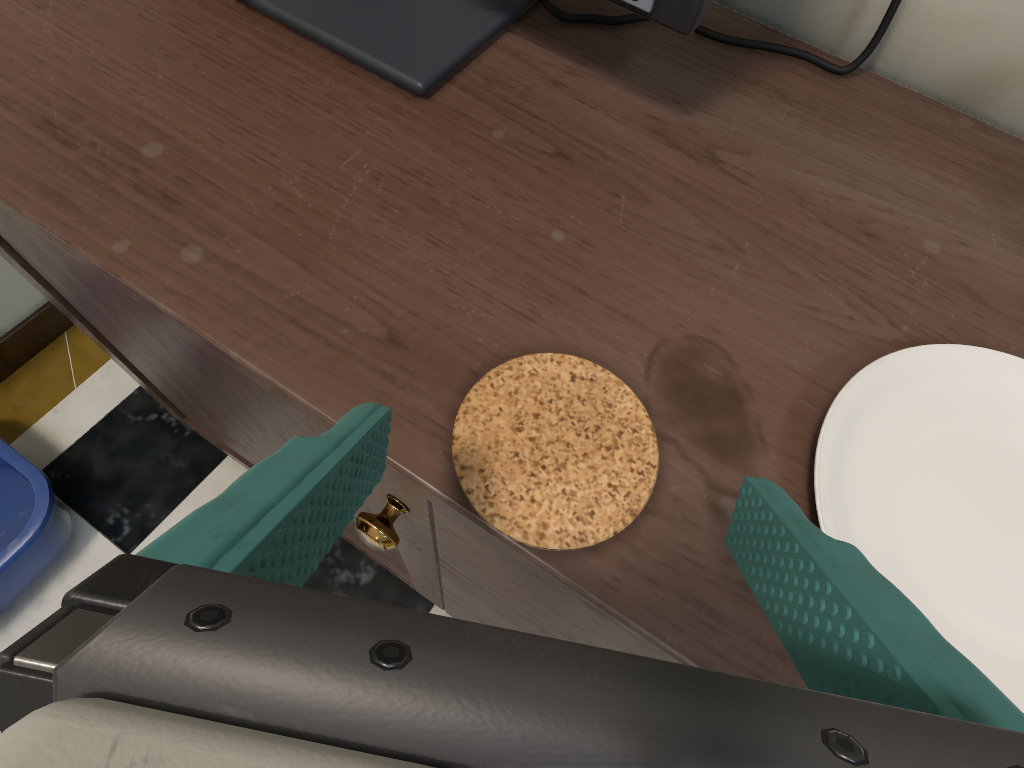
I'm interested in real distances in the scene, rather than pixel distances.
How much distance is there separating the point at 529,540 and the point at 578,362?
9.5 cm

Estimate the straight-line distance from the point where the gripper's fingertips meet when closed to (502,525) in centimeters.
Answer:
8.3

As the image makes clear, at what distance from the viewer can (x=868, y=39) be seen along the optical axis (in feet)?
1.455

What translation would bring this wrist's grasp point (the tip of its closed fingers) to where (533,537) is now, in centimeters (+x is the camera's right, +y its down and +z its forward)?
(-0.6, 3.9, 7.2)

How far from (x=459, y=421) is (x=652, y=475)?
9.5 cm

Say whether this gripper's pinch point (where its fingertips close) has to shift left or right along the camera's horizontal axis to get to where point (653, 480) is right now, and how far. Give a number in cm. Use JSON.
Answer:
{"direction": "right", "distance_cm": 5.2}

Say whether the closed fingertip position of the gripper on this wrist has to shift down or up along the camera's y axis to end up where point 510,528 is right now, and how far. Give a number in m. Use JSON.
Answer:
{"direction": "down", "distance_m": 0.035}

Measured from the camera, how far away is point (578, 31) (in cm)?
43.5

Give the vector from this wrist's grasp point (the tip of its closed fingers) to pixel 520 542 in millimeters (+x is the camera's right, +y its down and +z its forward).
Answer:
(-11, 41, 74)

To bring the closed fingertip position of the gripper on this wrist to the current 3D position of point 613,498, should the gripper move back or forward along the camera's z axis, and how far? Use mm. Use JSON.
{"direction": "forward", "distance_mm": 83}

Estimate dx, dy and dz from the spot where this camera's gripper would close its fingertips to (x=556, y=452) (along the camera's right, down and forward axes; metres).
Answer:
(0.006, 0.003, 0.091)

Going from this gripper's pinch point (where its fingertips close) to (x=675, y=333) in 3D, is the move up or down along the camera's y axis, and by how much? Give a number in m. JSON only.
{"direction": "up", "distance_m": 0.057}

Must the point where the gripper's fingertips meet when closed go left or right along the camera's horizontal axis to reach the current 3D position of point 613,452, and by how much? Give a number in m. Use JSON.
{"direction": "right", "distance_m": 0.034}

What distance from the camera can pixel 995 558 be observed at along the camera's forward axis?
27.0cm

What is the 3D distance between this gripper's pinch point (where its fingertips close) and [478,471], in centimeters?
8.9

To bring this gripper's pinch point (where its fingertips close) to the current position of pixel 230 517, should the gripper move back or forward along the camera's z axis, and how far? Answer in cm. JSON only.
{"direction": "back", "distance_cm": 8.0}

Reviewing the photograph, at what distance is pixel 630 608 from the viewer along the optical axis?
25.1cm

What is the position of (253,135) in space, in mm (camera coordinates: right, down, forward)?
(-160, -154, 357)

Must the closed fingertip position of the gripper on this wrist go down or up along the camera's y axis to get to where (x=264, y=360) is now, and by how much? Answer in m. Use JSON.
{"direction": "up", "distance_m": 0.041}
